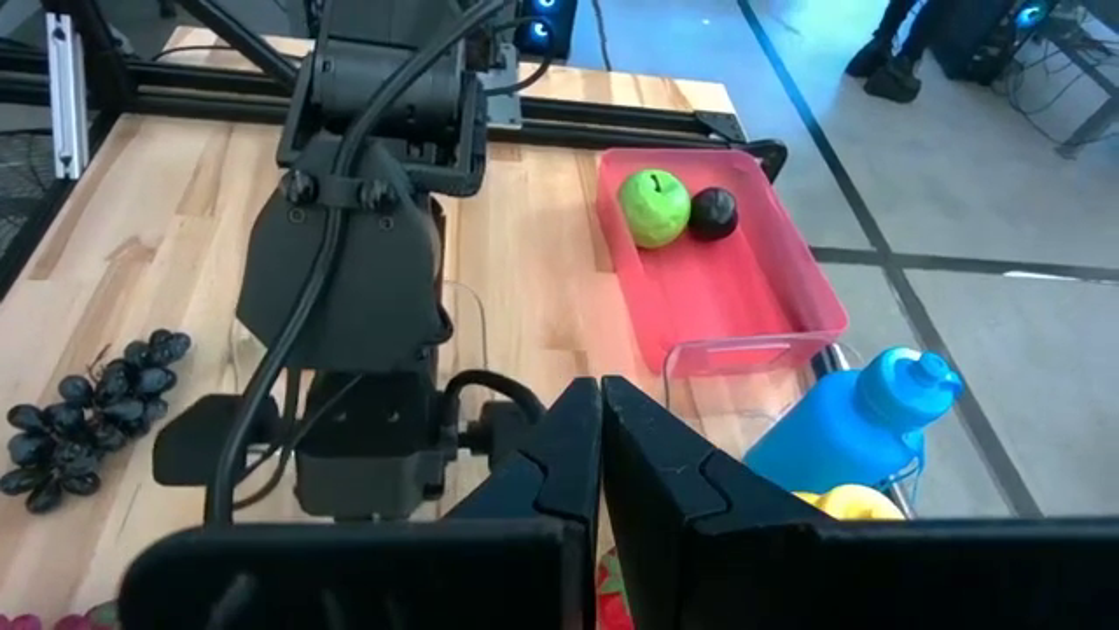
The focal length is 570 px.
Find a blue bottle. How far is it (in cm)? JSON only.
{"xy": [848, 438], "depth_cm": 36.1}
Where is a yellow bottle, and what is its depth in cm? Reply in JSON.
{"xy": [852, 501], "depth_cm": 28.0}
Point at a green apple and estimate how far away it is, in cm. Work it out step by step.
Pixel: (654, 198)
Edges: (645, 171), (669, 242)
Apparent span = sqrt((669 - 645)^2 + (242 - 171)^2) = 75 px
Actual span ≈ 7.7 cm
Depth = focal length * actual span / apparent span = 570 * 7.7 / 75 = 58.5 cm
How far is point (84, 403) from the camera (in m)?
0.38
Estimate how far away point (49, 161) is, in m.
0.57
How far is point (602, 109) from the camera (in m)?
0.75
